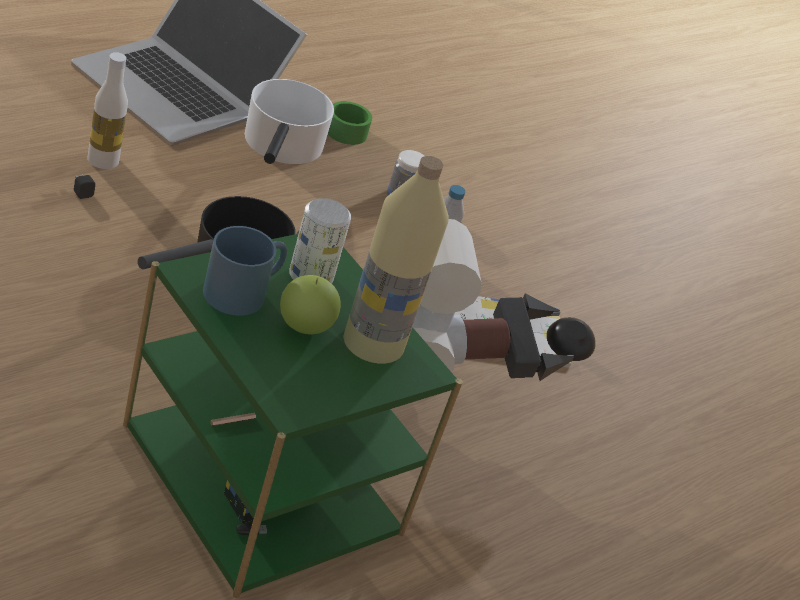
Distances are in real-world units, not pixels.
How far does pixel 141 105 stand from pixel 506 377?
95.6 cm

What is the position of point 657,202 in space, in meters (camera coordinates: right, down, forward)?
(0.568, -0.215, 3.061)

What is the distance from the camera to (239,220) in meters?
2.562

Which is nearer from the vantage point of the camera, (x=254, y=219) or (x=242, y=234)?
(x=242, y=234)

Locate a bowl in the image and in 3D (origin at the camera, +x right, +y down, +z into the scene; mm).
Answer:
(571, 338), at (288, 65, 2328)

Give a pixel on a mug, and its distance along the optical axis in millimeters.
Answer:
[238,280], 1880 millimeters

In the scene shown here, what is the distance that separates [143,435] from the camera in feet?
7.007

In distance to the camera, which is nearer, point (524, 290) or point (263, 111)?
point (524, 290)

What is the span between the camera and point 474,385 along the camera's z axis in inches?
96.13

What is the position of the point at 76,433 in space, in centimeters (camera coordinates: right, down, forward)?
(-49.5, 20.4, 212.5)

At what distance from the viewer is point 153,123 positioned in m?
2.784

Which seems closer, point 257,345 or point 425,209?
point 425,209

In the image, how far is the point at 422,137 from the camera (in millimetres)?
3021

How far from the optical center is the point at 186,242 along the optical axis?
254.3cm

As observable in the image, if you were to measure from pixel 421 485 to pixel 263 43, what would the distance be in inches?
47.81

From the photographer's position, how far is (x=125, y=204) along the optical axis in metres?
2.583

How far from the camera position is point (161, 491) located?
2.080 m

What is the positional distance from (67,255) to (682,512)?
114.7 cm

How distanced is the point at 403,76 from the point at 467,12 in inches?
16.70
